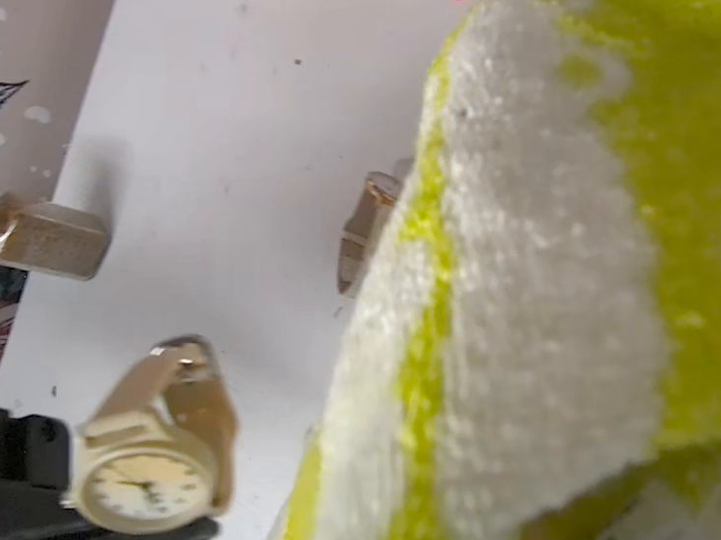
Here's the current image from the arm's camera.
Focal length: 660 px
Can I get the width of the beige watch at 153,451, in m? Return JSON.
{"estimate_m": 0.04}

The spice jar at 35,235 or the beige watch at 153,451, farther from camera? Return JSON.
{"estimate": "spice jar"}

